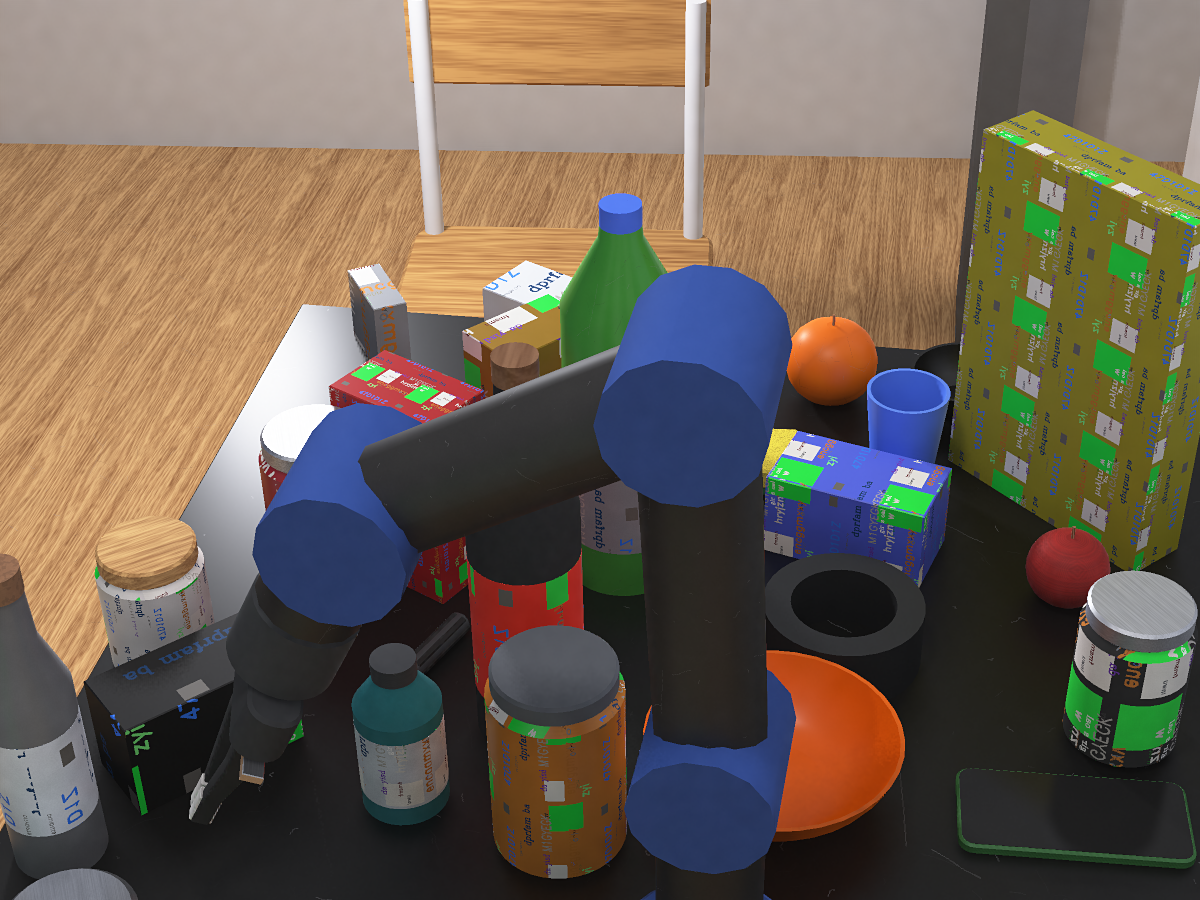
> Work out how much farther the spot at pixel x=468, y=185 lies from the camera than the box @ x=164, y=715 does. Give it in feet. Just the number.
8.9
> Give me the range from the camera to the jar @ x=1130, y=669. Give it in feet. Just the number.
4.1
> Identify whichever of the bottle @ x=400, y=739 and the cup @ x=907, y=413 lies farther from the camera.
cup
